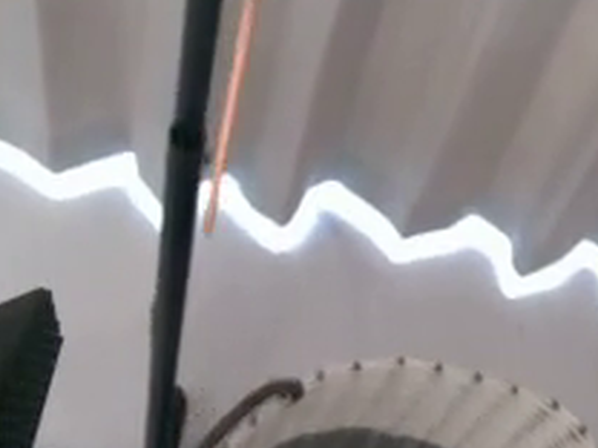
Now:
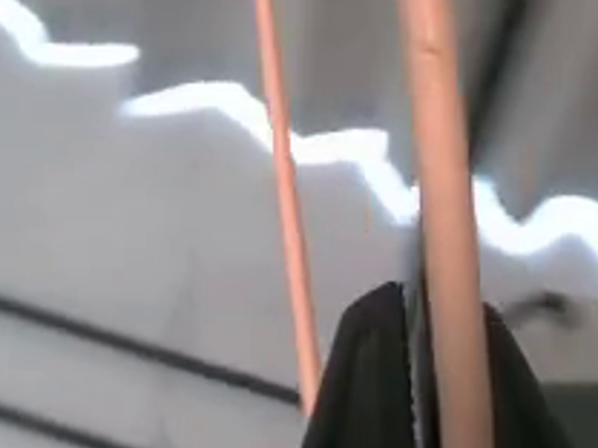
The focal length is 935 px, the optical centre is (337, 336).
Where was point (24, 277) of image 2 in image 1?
out of view
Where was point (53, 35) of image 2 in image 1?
out of view
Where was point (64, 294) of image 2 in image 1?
out of view
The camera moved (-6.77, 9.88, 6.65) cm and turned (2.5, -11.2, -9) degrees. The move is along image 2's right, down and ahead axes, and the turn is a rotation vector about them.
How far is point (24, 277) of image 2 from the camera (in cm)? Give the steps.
Same point in image 1: out of view, so can't triangulate
Depth ≈ 124.5 cm
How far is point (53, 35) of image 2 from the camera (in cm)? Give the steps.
Same point in image 1: out of view, so can't triangulate
Depth ≈ 141.3 cm
